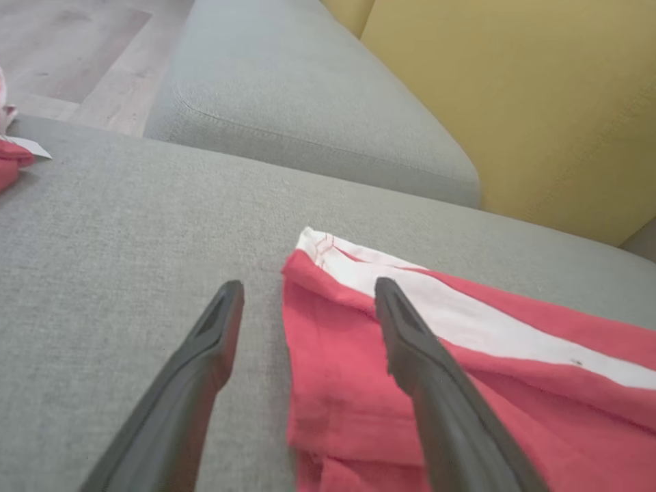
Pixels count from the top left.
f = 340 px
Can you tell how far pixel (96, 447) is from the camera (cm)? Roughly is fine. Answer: 10 cm
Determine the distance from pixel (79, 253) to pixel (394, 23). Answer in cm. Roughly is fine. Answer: 125 cm
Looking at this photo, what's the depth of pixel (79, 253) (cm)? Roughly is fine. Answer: 16 cm
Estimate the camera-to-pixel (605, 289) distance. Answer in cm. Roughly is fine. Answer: 34 cm
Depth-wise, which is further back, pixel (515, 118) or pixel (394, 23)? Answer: Pixel (394, 23)
